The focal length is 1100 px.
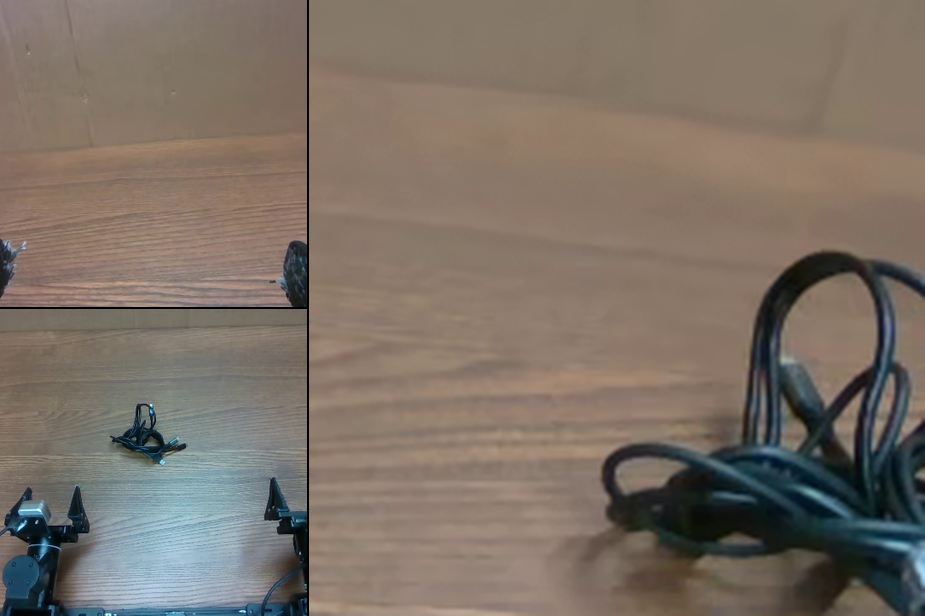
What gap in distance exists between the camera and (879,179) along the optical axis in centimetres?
64.2

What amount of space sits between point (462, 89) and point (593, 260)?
175 mm

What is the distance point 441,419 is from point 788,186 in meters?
0.29

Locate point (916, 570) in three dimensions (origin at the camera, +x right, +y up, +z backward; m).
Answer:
(0.072, -0.065, -0.298)

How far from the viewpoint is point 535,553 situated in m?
0.34

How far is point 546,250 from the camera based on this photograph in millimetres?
485

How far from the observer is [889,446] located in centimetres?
33.8

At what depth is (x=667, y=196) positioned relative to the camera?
55.7cm

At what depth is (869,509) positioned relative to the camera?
0.32 m

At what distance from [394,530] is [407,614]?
1.19 inches

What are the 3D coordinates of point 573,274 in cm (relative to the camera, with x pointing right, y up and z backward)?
(-2.1, 1.5, -47.5)

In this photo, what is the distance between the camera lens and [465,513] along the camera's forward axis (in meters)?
0.34

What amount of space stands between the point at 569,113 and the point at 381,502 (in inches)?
13.08

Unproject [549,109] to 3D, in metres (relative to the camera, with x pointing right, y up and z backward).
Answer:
(-0.039, 0.112, -0.614)

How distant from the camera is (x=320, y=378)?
37.3cm

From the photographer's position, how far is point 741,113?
67.0 cm

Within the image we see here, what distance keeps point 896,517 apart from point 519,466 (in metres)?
0.12

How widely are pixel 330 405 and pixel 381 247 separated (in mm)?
108
